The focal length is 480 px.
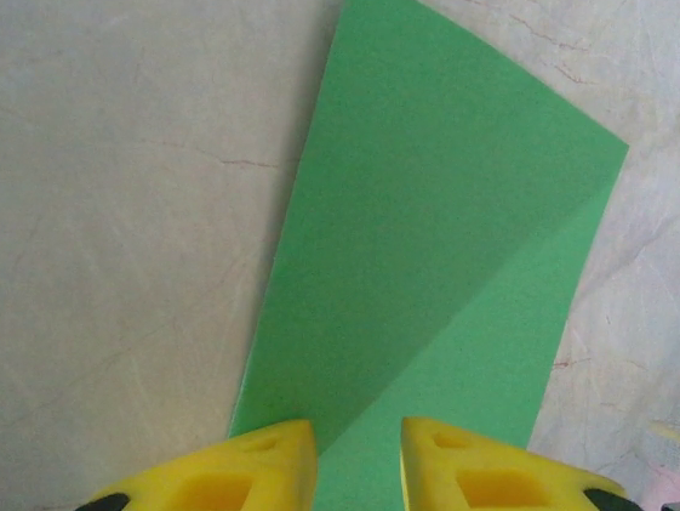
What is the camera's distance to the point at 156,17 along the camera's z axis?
0.062 meters

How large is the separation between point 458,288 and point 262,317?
4.7cm

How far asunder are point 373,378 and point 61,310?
0.059m

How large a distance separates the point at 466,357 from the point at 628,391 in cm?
10.1

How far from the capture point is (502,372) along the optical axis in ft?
0.405

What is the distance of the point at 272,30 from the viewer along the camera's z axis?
2.79 inches

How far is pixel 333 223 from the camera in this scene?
0.277ft

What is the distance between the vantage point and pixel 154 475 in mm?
69

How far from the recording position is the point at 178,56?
0.065 metres

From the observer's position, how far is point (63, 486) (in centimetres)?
6.9

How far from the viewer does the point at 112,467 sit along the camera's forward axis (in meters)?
0.073

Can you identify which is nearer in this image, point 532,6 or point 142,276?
point 142,276

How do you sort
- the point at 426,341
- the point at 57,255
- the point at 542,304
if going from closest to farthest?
1. the point at 57,255
2. the point at 426,341
3. the point at 542,304

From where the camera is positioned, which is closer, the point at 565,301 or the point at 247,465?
the point at 247,465

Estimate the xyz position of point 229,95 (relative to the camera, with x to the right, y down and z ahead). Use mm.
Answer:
(-16, -23, 70)

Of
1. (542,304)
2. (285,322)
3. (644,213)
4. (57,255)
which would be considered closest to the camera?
(57,255)

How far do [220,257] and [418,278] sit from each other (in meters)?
0.043

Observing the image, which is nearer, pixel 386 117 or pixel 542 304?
pixel 386 117

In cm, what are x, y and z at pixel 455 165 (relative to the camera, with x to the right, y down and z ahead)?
(2.4, -1.8, 9.7)

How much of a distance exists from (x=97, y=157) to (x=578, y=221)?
116mm

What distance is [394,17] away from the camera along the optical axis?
0.081 m

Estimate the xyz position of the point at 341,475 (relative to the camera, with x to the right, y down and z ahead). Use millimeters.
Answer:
(0, 47, 100)
